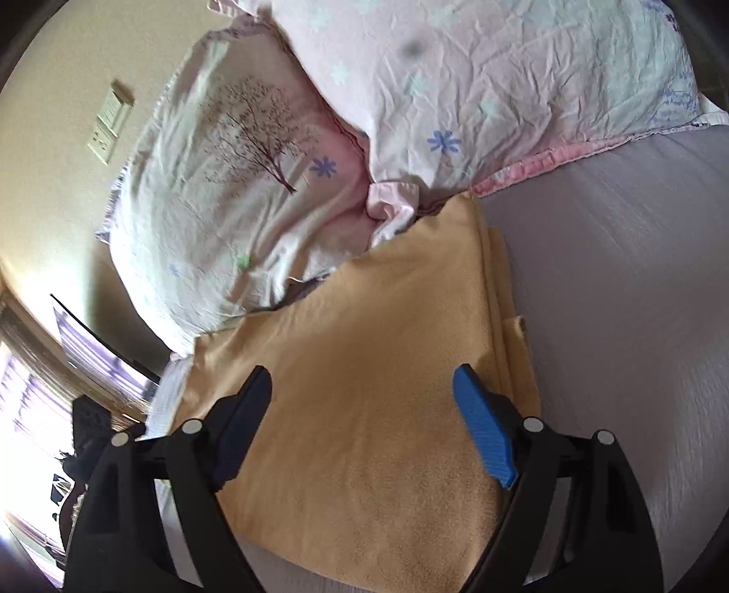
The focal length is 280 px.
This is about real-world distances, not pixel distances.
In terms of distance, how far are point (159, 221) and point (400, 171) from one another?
0.287 meters

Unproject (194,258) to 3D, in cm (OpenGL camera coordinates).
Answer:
(-20.5, 4.7, -29.4)

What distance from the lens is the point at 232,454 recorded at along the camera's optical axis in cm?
7.2

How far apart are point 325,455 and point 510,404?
106 millimetres

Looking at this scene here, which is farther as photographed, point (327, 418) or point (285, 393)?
point (285, 393)

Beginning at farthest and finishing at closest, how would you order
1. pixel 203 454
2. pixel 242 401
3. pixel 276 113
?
pixel 276 113, pixel 242 401, pixel 203 454

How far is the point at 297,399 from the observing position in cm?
17.9

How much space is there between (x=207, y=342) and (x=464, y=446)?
38.0 cm

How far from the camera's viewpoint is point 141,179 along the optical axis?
0.251 metres

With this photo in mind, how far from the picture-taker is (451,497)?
8.9 centimetres

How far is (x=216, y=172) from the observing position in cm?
24.0

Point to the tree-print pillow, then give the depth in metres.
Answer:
(218, 191), 0.251 metres

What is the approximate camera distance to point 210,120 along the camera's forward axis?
211 millimetres

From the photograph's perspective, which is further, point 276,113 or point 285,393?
point 276,113

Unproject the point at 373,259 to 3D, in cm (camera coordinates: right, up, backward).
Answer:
(0.8, 3.0, -22.5)

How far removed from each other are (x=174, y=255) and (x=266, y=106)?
0.690ft

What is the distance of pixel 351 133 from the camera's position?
0.265 meters

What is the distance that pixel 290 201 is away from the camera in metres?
0.264
